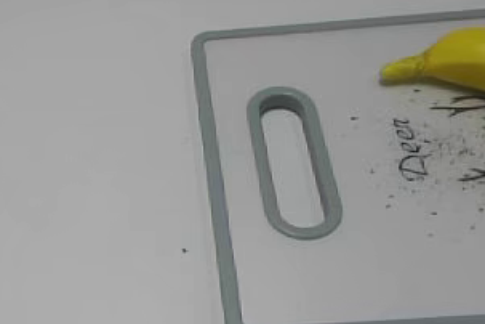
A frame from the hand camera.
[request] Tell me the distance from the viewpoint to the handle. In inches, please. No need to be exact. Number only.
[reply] 18
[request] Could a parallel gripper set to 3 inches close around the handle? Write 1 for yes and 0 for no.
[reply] 1
